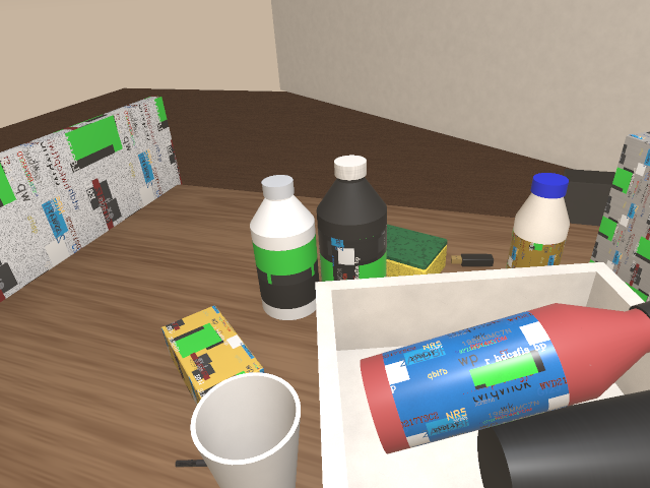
which nearer the bottle at (284, 251) or the plug at (473, 260) ... the bottle
the point at (119, 454) camera depth ... 35.1 cm
the point at (395, 270)/the cup at (249, 431) closer to camera ... the cup at (249, 431)
d(the cup at (249, 431), the point at (396, 363)) ... 12.9 cm
measured depth of the point at (593, 178) ... 198.2 cm
lens-to-point at (242, 317) distance ... 48.6 cm
direct distance the bottle at (284, 251)–the plug at (473, 260) ... 23.9 cm
the point at (44, 253) range from camera ... 58.2 cm
